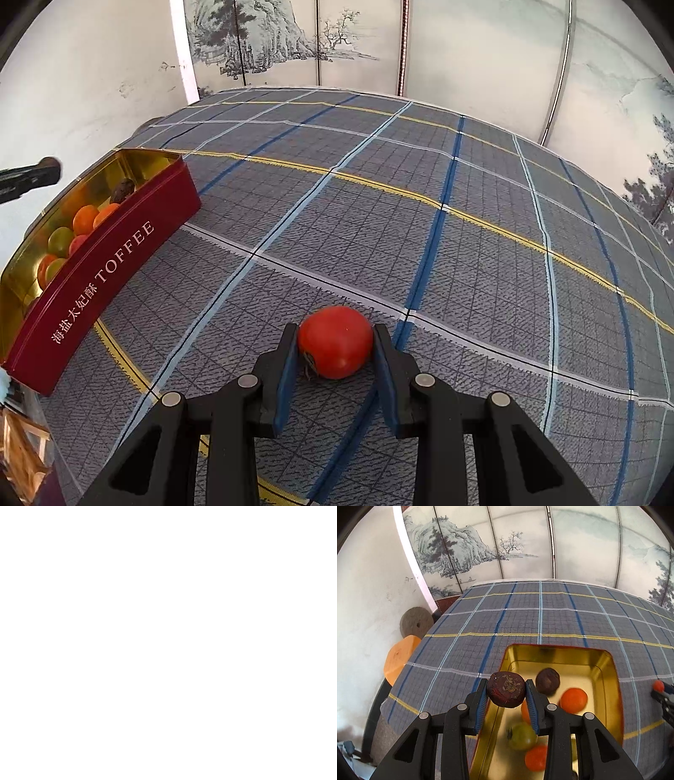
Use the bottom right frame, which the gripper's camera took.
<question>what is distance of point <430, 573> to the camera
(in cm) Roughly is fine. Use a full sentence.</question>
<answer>The distance between the lens and point <430, 573> is 111 cm.</answer>
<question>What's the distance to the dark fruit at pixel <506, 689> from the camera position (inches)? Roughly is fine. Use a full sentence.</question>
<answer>From where the picture was taken, the dark fruit at pixel <506, 689> is about 4 in away.</answer>
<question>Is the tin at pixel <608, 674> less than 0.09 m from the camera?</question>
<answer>no</answer>
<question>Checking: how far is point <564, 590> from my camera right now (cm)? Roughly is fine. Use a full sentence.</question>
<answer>Point <564, 590> sits 41 cm from the camera.</answer>
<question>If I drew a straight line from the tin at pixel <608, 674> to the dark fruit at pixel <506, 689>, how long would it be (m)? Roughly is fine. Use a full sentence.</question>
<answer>The distance from the tin at pixel <608, 674> to the dark fruit at pixel <506, 689> is 0.17 m.</answer>
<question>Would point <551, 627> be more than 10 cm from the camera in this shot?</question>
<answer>yes</answer>
